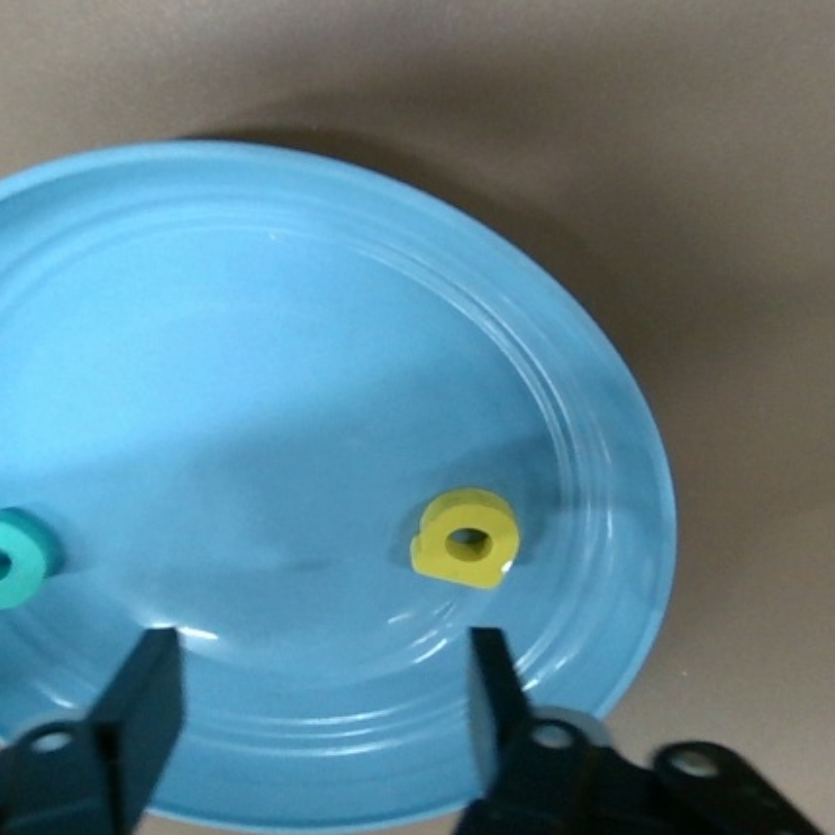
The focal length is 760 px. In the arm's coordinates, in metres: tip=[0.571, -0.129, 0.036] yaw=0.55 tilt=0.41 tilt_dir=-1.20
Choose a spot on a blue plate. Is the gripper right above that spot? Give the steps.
Blue plate: at (220, 358)
Where the gripper would land: (342, 546)
Error right in the image ≈ -0.027 m
Error up in the image ≈ 0.054 m
Image right, in the arm's axes = (cos(yaw), sin(yaw)) = (cos(0.55), sin(0.55)) = (0.853, 0.523)
Image up, in the arm's axes = (-sin(yaw), cos(yaw)) = (-0.523, 0.853)
Move = error right * image right + error up * image up = -0.027 * (0.853, 0.523) + 0.054 * (-0.523, 0.853) = (-0.051, 0.032) m
Target = tip + move = (0.571, -0.129) + (-0.051, 0.032) = (0.520, -0.097) m
Distance to move = sqrt((-0.051)^2 + 0.032^2) = 0.060 m
Lined up (within 0.02 m)? 0.060 >= 0.02, so no
